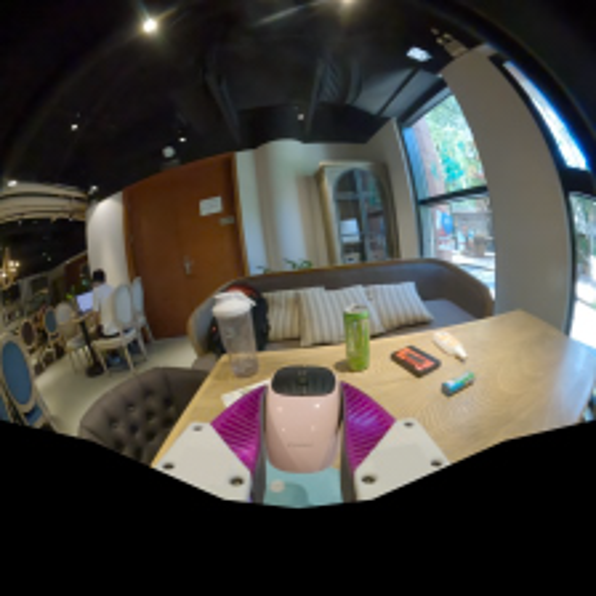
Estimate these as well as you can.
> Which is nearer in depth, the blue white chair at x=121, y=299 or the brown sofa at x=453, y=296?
brown sofa
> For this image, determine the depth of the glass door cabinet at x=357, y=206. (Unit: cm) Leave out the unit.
252.3
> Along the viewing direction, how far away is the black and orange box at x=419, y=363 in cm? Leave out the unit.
47.9
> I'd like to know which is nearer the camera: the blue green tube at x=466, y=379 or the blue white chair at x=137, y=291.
blue green tube
